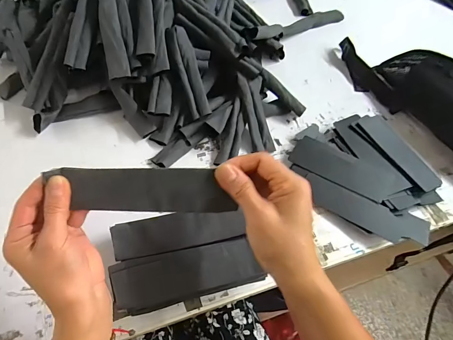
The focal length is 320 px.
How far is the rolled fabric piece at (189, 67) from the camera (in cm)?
54.7
